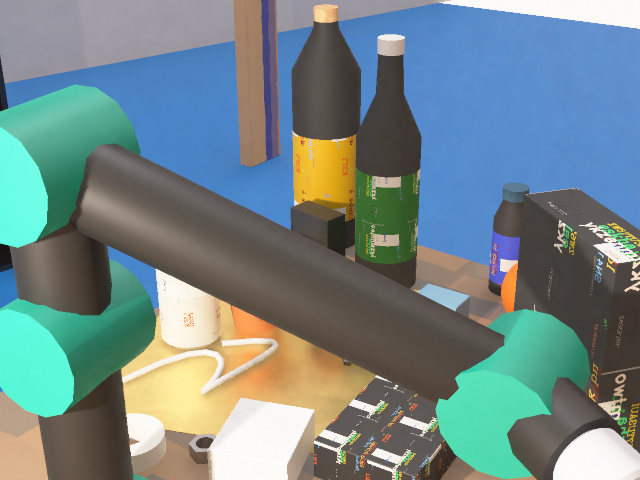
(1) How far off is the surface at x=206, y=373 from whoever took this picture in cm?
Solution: 96.9
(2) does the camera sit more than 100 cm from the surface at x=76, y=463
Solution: no
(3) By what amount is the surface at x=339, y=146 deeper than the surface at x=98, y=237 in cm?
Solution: 57.3
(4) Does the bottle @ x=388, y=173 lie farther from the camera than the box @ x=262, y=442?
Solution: yes
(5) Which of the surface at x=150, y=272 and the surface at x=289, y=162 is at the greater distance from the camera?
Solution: surface at x=289, y=162
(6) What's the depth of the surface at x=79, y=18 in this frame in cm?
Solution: 434.5
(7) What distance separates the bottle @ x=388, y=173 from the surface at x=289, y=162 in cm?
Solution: 221.9
